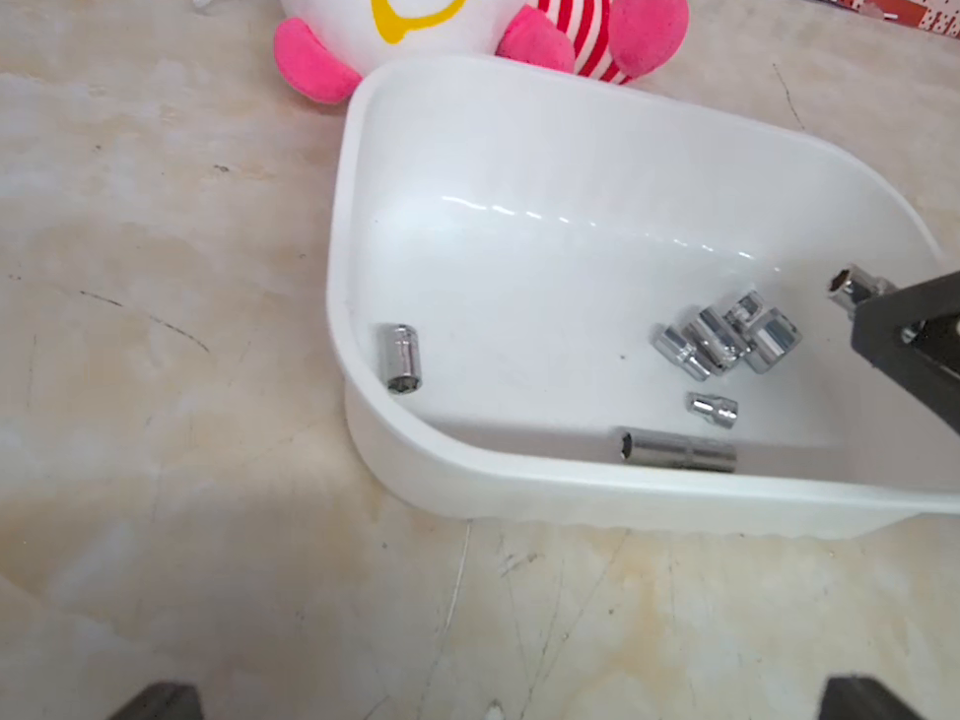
Input: In a selfie-style mirrored version of this photo, is the shiny steel socket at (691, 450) on the left side?
[A] yes
[B] no
Output: A
Input: Suppose a robot drags the shiny steel socket a little to the right. Relative to the image, is that toward the centre or away from the centre?
[A] away from the centre
[B] toward the centre
Output: A
